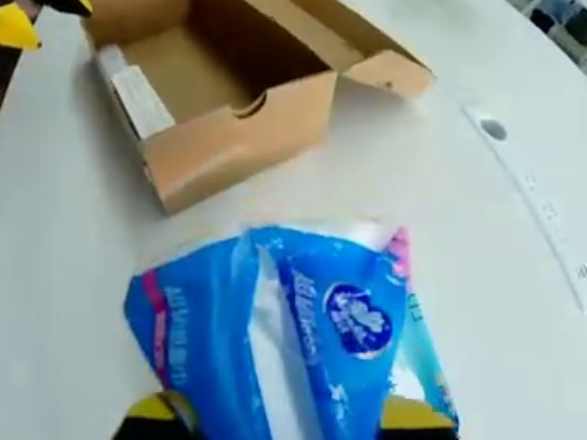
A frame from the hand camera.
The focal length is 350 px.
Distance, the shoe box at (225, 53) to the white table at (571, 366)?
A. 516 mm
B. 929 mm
A
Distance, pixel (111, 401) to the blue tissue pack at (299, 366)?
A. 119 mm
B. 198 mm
B
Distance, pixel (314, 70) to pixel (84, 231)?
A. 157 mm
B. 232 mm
B
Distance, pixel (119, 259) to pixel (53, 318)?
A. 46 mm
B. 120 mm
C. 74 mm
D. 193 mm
C
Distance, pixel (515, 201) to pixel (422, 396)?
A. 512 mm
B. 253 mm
B
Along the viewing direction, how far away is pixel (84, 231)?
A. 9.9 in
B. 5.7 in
A
